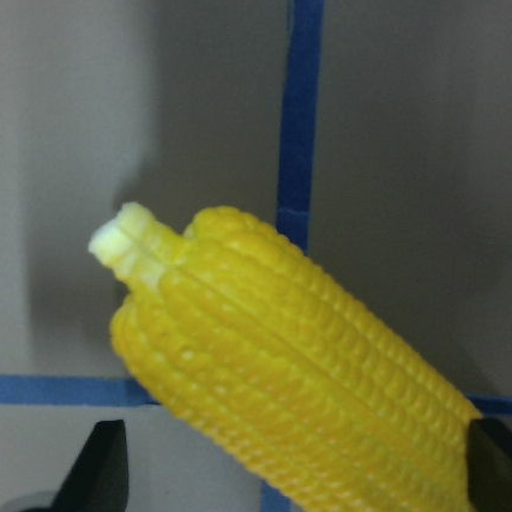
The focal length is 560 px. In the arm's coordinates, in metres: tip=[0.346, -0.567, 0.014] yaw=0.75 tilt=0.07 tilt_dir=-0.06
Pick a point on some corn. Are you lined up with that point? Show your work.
Corn: at (244, 338)
Spot straight below the gripper: (292, 429)
Gap right in the picture ≈ -0.014 m
Gap up in the picture ≈ 0.038 m
Picture right, in the arm's axes = (cos(yaw), sin(yaw)) = (cos(0.75), sin(0.75)) = (0.732, 0.682)
Picture up, in the arm's axes = (-sin(yaw), cos(yaw)) = (-0.682, 0.732)
Move = gap right × picture right + gap up × picture up = -0.014 × (0.732, 0.682) + 0.038 × (-0.682, 0.732) = (-0.036, 0.018) m
Target = tip + move = (0.346, -0.567) + (-0.036, 0.018) = (0.310, -0.549) m
Distance to move = √((-0.036)² + 0.018²) = 0.040 m
Lined up (within 0.02 m)? 0.040 ≥ 0.02, so no
